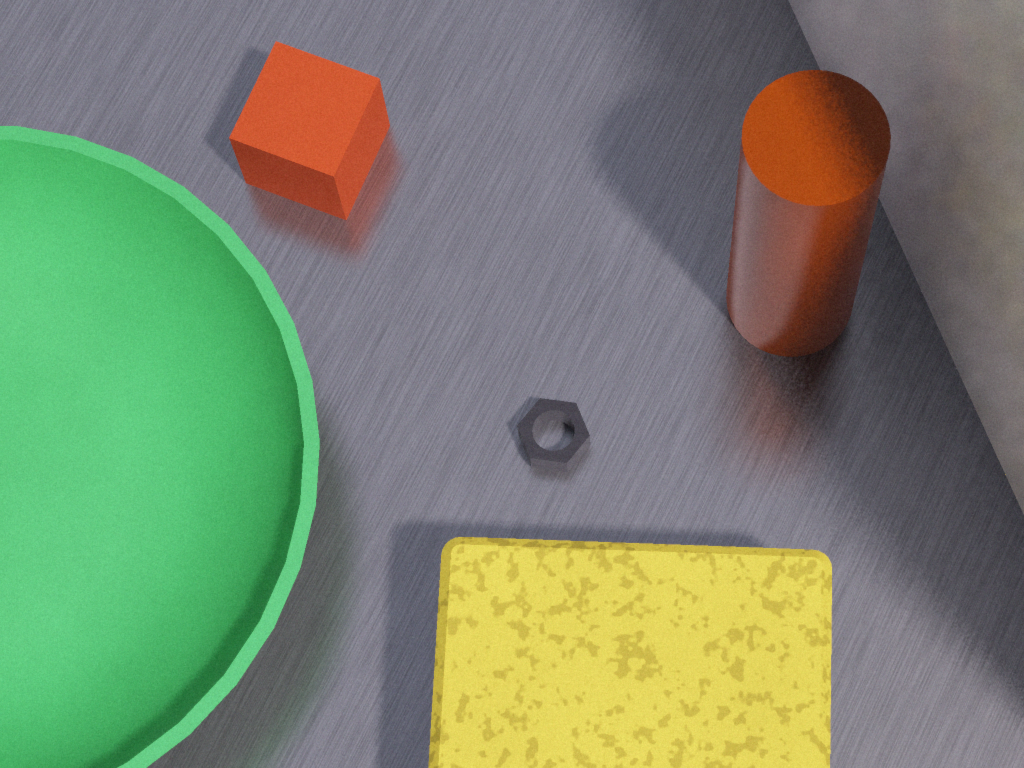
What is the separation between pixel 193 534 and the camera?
19.81 inches

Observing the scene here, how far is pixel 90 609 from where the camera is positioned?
19.75 inches

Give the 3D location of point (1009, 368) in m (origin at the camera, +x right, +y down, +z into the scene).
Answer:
(0.094, -0.003, 0.474)

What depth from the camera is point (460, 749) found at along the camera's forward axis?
1.500 feet

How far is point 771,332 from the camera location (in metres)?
0.505

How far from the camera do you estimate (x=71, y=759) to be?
1.571 ft

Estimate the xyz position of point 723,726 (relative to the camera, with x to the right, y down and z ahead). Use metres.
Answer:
(0.038, 0.062, 0.456)

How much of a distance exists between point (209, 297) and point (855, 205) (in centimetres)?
13.6

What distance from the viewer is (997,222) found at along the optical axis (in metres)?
0.447

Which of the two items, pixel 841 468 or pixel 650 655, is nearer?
pixel 650 655

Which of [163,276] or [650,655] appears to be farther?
[163,276]

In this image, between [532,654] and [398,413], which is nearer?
[532,654]

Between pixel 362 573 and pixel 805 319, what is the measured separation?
4.01 inches

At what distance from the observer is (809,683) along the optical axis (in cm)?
45.8

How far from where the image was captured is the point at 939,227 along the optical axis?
48.7 centimetres

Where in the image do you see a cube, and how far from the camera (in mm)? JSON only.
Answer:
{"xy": [310, 130], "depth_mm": 512}

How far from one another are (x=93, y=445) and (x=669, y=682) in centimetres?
13.3
